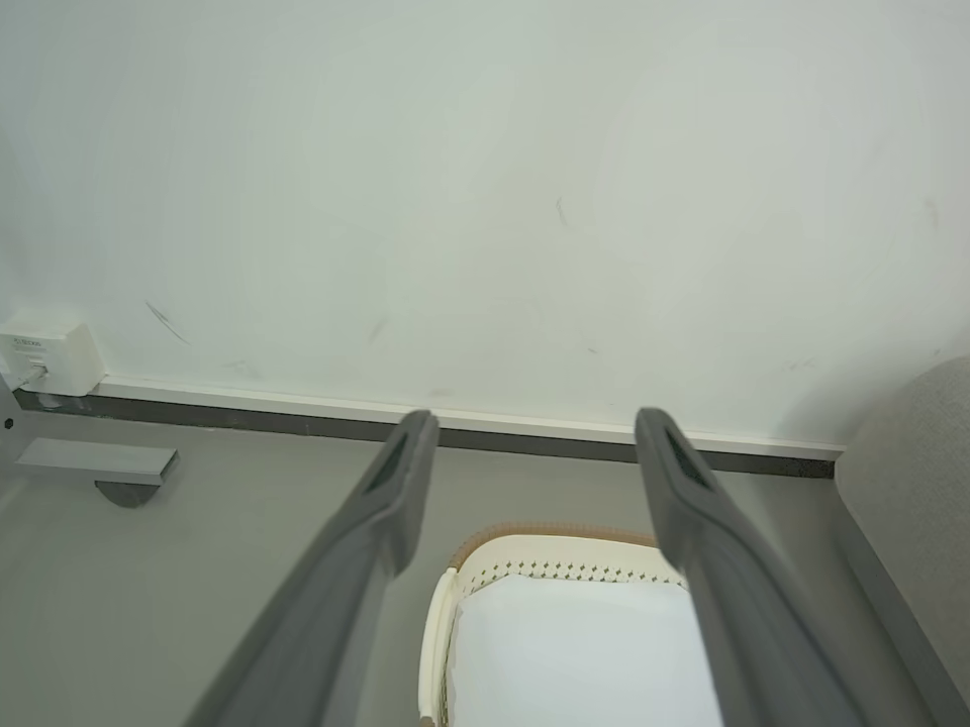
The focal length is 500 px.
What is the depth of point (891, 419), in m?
0.59
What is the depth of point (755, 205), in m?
0.56
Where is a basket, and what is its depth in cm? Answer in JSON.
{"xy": [565, 540], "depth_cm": 49.5}
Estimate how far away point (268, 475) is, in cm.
67.5
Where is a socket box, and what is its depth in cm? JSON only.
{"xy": [50, 355], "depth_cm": 59.5}
